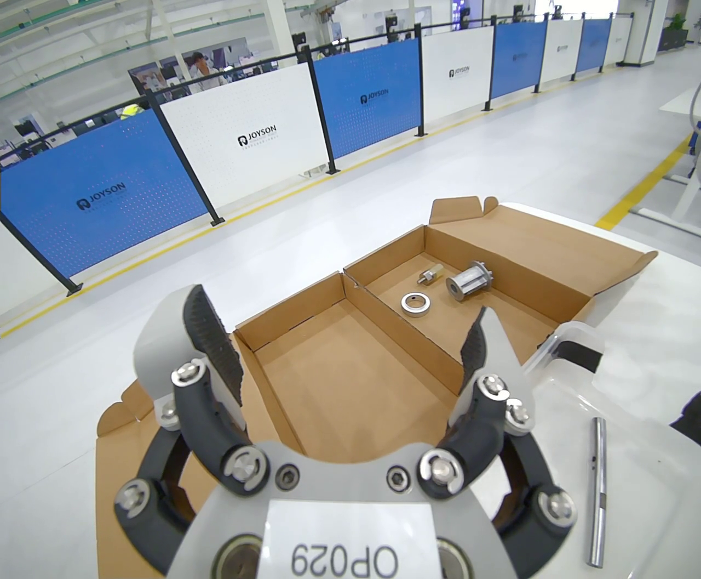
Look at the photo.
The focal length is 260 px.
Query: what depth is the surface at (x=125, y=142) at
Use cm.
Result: 199.4
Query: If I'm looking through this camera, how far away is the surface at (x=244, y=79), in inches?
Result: 86.2
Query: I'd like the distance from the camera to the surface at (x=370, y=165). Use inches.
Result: 118.4
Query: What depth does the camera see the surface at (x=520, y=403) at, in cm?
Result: 7.9
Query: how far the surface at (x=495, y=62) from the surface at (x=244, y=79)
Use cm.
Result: 361.8
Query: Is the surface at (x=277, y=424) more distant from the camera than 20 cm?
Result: yes
